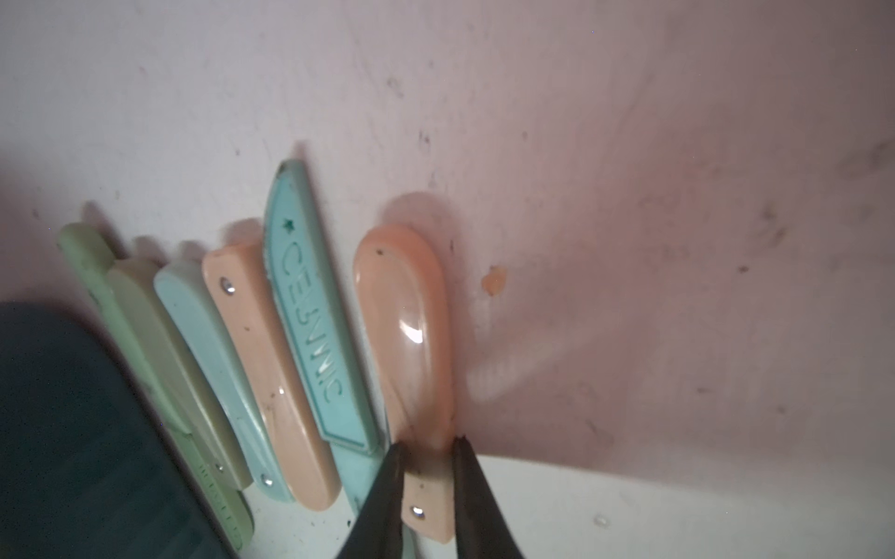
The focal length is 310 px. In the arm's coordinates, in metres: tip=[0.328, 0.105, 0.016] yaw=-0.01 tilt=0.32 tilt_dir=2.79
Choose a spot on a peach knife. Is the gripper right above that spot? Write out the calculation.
Peach knife: pixel (412, 314)
Going straight down, the gripper lands at: (438, 458)
Offset right in the image ≈ -0.005 m
Offset up in the image ≈ 0.047 m
Image right, in the arm's axes = (cos(yaw), sin(yaw)) = (cos(-0.01), sin(-0.01)) = (1.000, -0.010)
Image up, in the arm's axes = (-sin(yaw), cos(yaw)) = (0.010, 1.000)
Move = offset right * image right + offset up * image up = -0.005 * (1.000, -0.010) + 0.047 * (0.010, 1.000) = (-0.005, 0.047) m
Goal = tip + move = (0.328, 0.105) + (-0.005, 0.047) = (0.323, 0.152) m
Length of the move = sqrt((-0.005)^2 + 0.047^2) = 0.047 m
Lined up (within 0.02 m)? 0.047 >= 0.02, so no
